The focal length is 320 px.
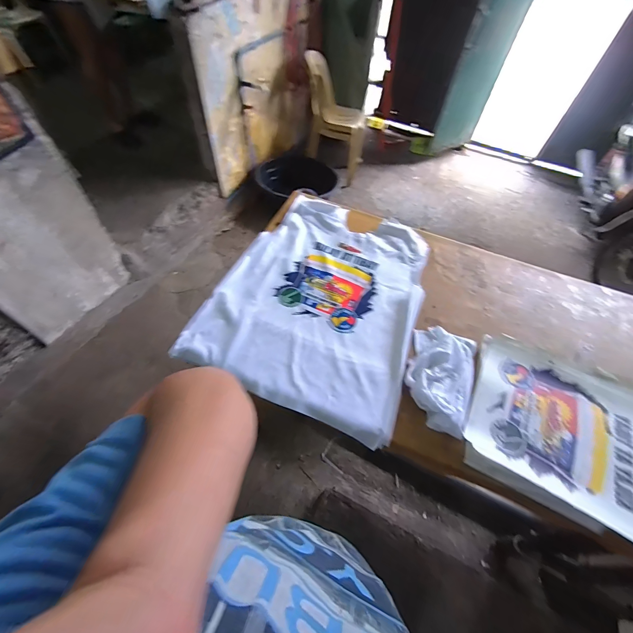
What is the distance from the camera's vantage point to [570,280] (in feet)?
3.41

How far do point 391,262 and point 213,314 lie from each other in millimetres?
551

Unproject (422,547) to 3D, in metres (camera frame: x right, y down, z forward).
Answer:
(0.368, 0.801, 1.114)

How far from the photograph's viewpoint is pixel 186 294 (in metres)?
1.87

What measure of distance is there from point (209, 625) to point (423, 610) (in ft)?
3.94

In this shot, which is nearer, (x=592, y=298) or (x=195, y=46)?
(x=592, y=298)

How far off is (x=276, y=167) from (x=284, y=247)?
167.2cm

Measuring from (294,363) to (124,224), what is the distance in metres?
1.57

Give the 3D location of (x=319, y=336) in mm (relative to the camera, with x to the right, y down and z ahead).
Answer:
(8, 52, 834)

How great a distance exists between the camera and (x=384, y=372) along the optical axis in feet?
2.57

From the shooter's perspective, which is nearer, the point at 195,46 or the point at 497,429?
the point at 497,429

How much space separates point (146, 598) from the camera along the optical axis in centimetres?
7.9

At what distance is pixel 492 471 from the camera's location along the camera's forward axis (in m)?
0.64

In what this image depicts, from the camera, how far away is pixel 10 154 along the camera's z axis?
3.602 ft

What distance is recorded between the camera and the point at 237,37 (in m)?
1.78

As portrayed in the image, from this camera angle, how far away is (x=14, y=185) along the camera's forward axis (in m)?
1.15

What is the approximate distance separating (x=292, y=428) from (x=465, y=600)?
31.87 inches

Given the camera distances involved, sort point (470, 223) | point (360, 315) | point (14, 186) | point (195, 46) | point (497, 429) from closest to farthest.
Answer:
point (497, 429) < point (360, 315) < point (14, 186) < point (195, 46) < point (470, 223)

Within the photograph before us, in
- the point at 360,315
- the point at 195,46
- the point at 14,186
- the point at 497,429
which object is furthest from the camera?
the point at 195,46

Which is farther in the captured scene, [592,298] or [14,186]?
[14,186]

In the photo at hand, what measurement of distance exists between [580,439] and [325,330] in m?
0.62

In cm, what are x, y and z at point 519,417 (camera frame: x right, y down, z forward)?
(46.0, 22.9, 73.1)

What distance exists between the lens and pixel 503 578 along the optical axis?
1.19 metres
